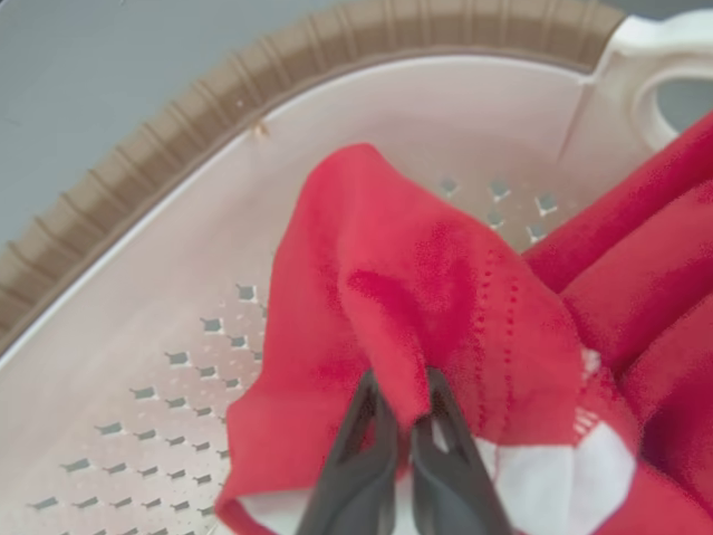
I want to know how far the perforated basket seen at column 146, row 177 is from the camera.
11.0 centimetres

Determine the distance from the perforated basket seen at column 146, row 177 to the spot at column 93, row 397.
6.0 centimetres

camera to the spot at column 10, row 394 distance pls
11.8 centimetres

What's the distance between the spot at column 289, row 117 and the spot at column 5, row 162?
27.8 centimetres

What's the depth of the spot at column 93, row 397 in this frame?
13.7 centimetres

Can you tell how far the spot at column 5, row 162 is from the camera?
32.4 centimetres

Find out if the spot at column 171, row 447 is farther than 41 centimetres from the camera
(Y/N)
N

